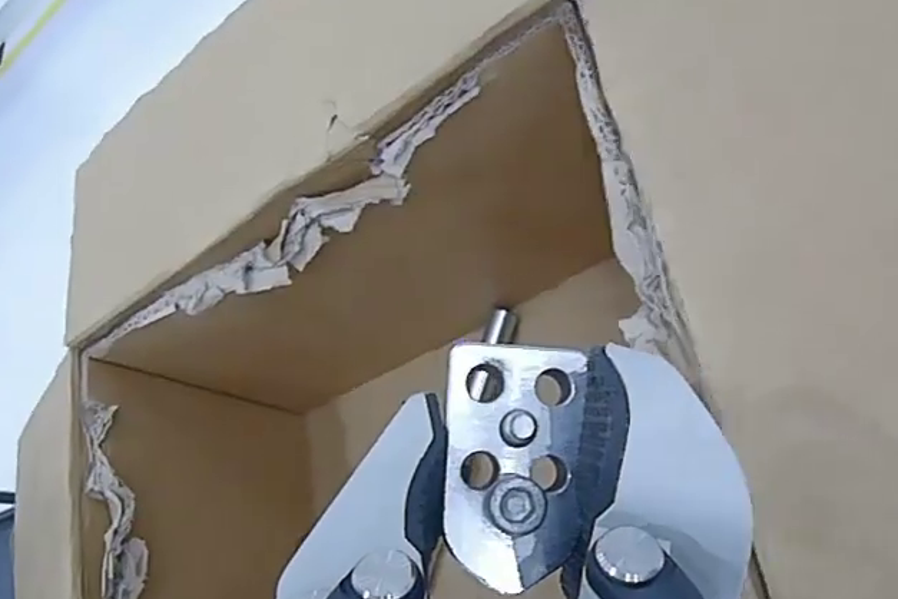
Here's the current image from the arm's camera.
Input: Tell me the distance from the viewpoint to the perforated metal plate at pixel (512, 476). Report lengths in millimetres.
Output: 114
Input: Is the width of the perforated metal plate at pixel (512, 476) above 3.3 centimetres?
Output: nope
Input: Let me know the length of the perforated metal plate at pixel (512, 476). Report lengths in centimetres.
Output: 4.1
